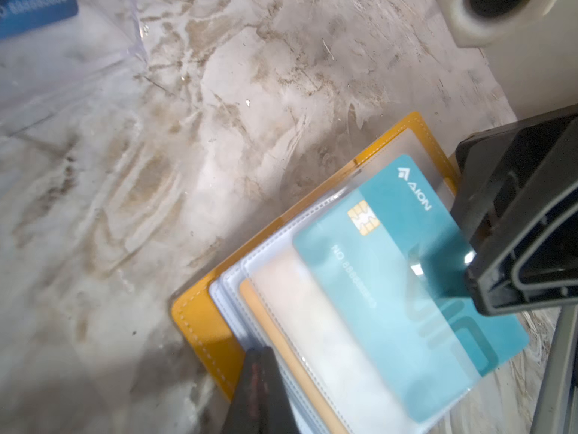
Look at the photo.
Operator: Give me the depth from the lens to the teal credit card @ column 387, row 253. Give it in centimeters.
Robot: 9.7 cm.
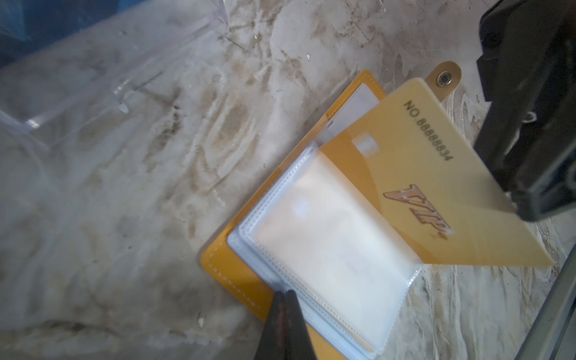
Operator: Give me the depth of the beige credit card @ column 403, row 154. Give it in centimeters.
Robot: 8.7 cm.
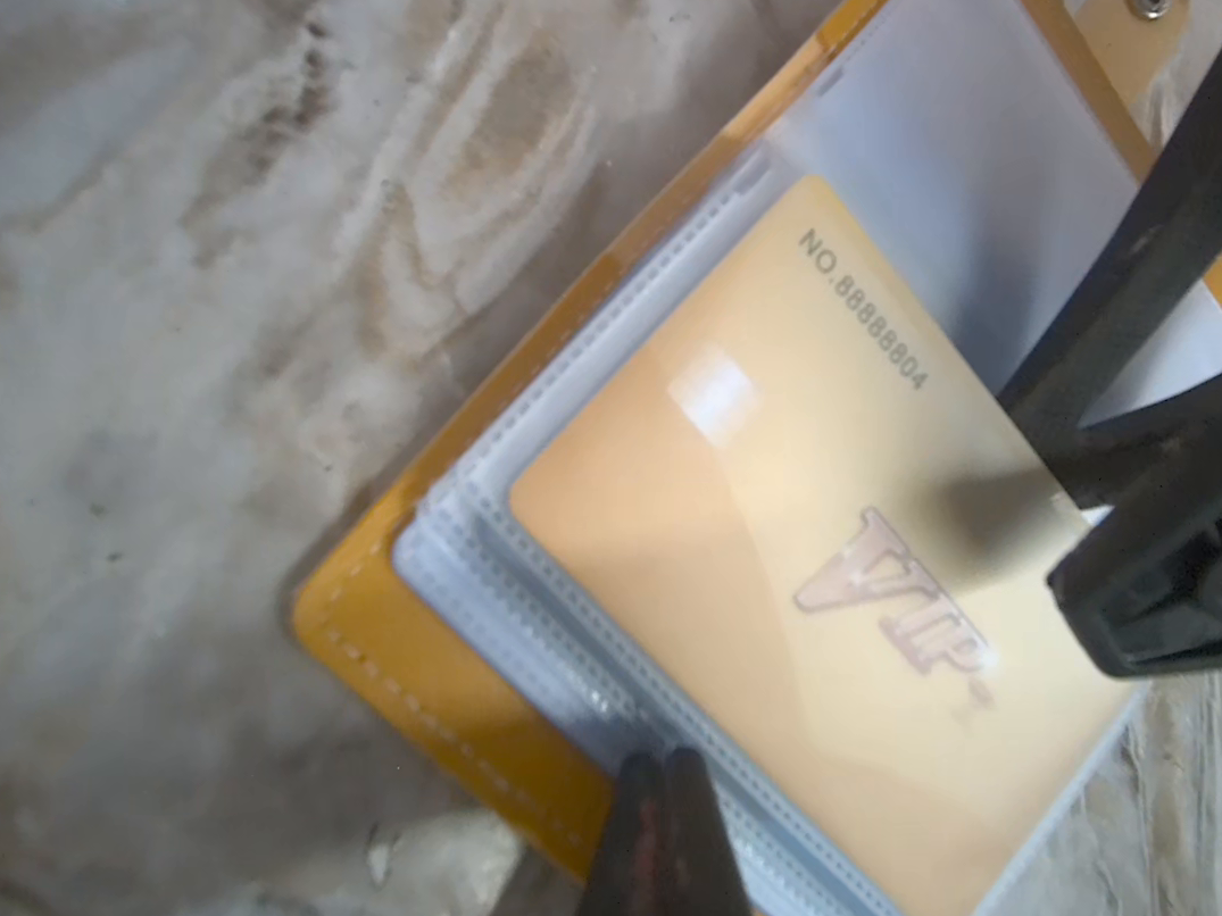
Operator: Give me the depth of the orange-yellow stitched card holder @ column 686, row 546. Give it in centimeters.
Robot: 9.2 cm.
